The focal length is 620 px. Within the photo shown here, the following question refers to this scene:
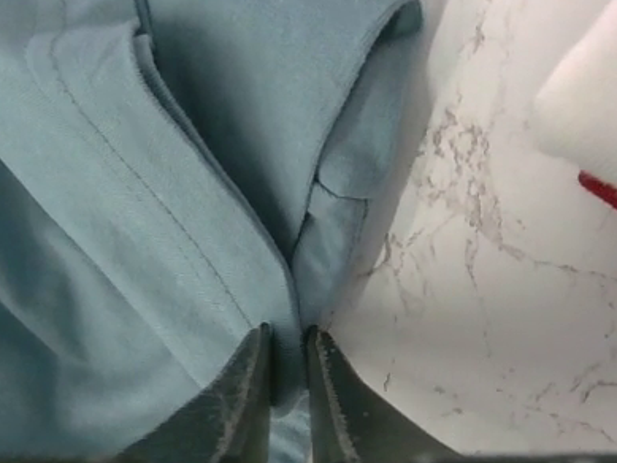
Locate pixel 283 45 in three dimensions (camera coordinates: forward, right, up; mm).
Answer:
(134, -5, 40)

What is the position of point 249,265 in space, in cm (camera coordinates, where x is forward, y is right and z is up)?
(14.3, -1.4, -0.8)

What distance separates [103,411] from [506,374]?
11.3 cm

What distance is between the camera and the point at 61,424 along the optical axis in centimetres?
17.6

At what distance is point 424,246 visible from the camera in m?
0.139

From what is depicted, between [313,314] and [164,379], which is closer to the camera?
[313,314]

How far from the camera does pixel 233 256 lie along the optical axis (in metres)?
0.143

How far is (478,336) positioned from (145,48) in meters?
0.096

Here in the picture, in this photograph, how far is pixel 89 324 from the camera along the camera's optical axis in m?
0.176

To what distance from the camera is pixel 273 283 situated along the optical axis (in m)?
0.141

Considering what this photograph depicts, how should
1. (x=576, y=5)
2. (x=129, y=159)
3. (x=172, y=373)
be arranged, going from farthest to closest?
(x=172, y=373)
(x=129, y=159)
(x=576, y=5)

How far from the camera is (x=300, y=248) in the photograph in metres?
0.143

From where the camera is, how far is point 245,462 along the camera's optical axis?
8.0 centimetres

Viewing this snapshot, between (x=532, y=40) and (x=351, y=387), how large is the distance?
0.075 meters

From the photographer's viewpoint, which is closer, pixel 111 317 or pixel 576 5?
pixel 576 5

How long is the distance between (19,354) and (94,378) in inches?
0.87

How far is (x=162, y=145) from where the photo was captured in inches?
5.41

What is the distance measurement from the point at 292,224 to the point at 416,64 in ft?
0.143

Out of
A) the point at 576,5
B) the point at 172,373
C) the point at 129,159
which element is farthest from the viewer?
the point at 172,373

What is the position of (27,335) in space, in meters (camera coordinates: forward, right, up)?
(0.177, -0.082, -0.030)

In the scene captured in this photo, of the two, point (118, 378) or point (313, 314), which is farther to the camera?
point (118, 378)

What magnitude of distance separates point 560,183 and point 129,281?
105mm

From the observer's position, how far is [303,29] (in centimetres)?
13.1
